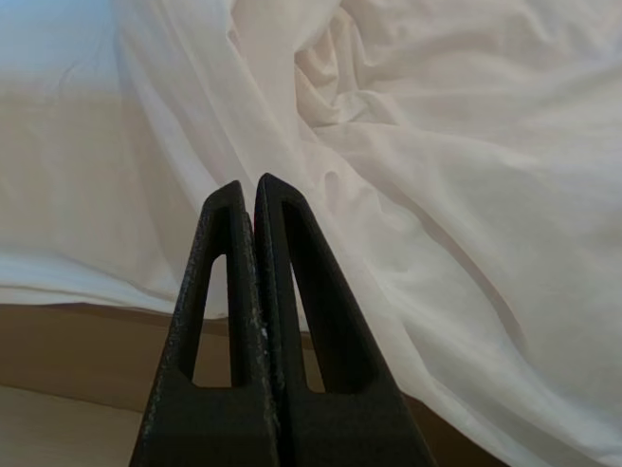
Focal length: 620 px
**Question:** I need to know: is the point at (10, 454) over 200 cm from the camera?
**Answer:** No.

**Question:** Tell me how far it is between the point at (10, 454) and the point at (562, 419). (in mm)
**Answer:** About 707 mm.

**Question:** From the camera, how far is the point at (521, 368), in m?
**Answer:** About 0.409 m.

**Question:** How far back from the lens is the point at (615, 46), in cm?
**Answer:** About 46.8 cm.

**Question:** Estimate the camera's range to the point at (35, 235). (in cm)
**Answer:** About 58.7 cm.

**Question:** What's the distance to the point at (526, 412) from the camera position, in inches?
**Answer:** About 16.2 in.

